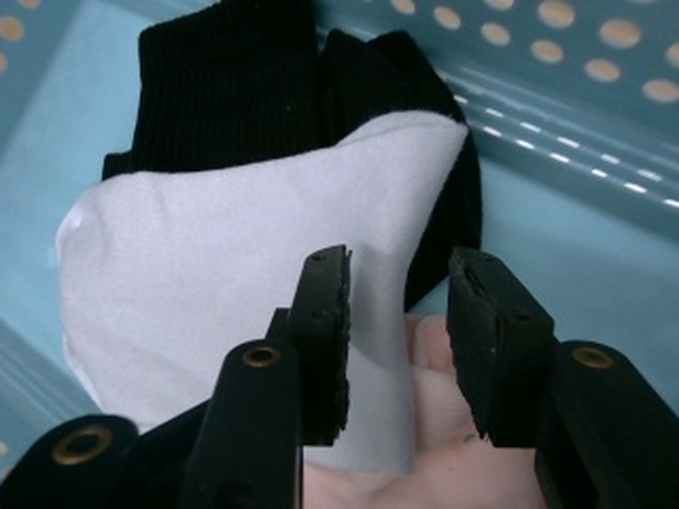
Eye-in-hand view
What distance separates the white sock at (228, 287) from the black sock at (228, 96)?
A. 121 mm
B. 69 mm
C. 39 mm
-> B
The white sock at (228, 287) closer than 58 mm to the lens?
A. Yes
B. No
-> B
quick q: the spot at (660, 102) farther from cam than the black sock at (228, 96)?
A. Yes
B. No
-> B
So how far away from us is the spot at (620, 71) in this picture?
A. 191 mm
B. 111 mm
-> B
Give the range difference of the spot at (486, 73) relative to the spot at (395, 289).
A. 158 mm
B. 82 mm
C. 43 mm
-> C
How far from the camera would you say the spot at (414, 323) is?
A. 121 mm
B. 650 mm
C. 211 mm
D. 371 mm
-> A
